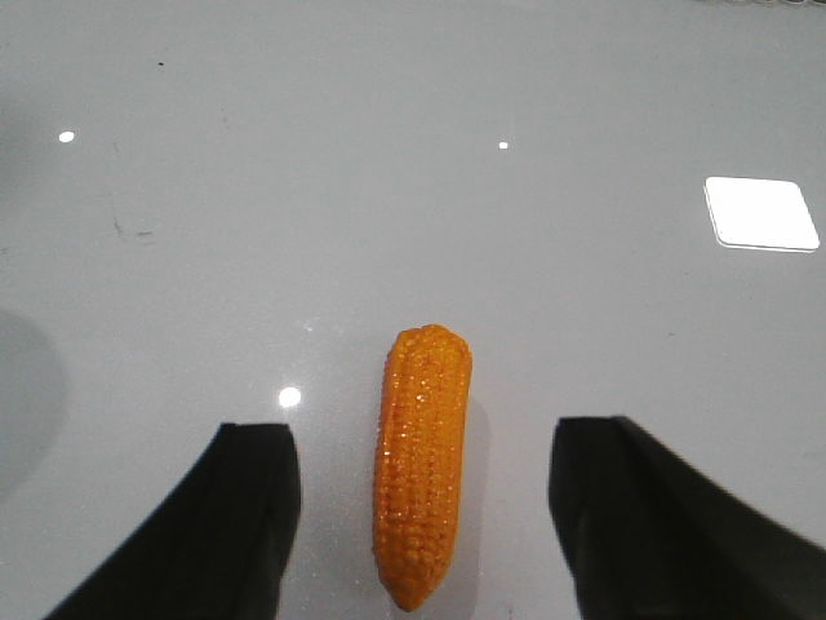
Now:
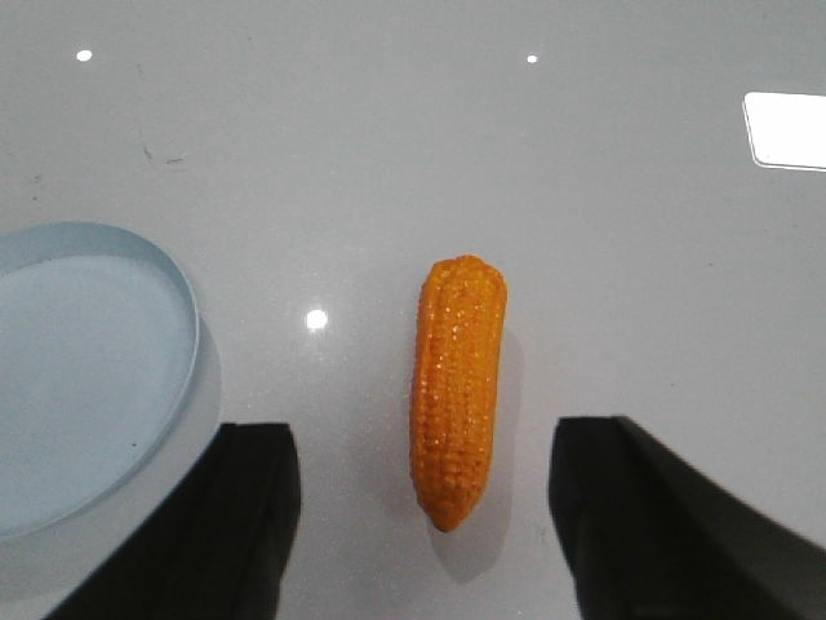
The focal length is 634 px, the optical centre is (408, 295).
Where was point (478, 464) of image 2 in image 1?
[442, 537]
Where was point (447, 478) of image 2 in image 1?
[409, 553]
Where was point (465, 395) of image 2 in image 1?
[429, 465]
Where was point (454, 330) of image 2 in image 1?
[419, 398]
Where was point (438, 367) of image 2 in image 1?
[402, 436]
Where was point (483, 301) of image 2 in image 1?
[448, 369]
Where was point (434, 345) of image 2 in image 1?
[398, 413]
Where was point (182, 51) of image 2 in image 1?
[160, 132]
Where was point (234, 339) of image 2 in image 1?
[195, 410]
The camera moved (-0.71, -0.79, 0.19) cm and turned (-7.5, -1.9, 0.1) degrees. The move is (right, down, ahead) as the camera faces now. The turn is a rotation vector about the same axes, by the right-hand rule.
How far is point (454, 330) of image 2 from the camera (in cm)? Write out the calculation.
In image 1: (419, 398)
Lens distortion: small
With the camera's turn undone = (419, 398) rotated by (7.5, 1.9, -0.1) degrees = (440, 314)
Shift in y = 314 - 330 = -16 px
Pixels from centre = 314 - 295 = 19 px
Depth = (focal length · move down - pixels from centre · move ahead) / shift = (634 · (-0.79) - 19 · 0.19) / (-16) = (-500.86 - 3.61) / (-16) = -504.47 / (-16) = 31.5 cm
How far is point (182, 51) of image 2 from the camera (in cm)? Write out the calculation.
In image 1: (160, 132)
Lens distortion: small
With the camera's turn undone = (160, 132) rotated by (7.5, 1.9, -0.1) degrees = (173, 43)
Shift in x = 173 - 182 = -9 px, too small to triangulate
Depth by eye ≈ 49.5 cm
